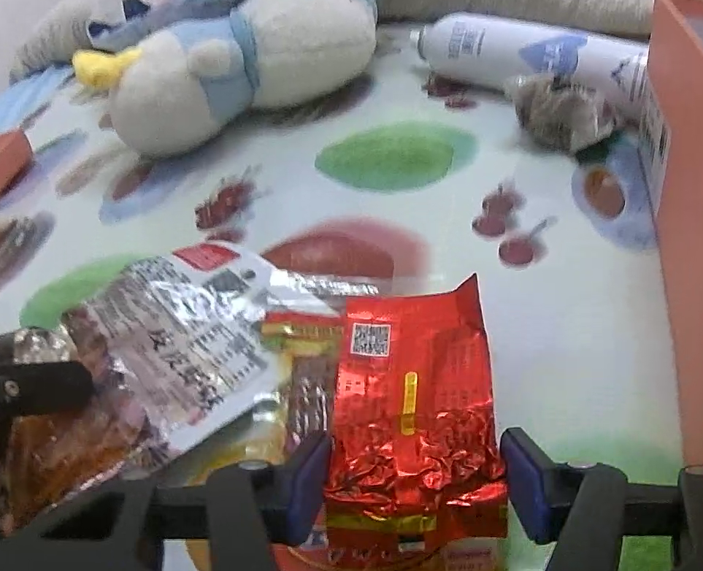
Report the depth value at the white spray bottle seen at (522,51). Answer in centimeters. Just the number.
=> 36.6
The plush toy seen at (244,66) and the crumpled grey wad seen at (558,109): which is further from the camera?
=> plush toy
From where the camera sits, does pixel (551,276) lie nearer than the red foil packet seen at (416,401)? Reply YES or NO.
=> NO
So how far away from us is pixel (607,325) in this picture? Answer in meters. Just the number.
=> 0.232
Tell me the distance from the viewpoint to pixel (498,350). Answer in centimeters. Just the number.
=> 23.4
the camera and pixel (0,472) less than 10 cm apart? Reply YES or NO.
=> NO
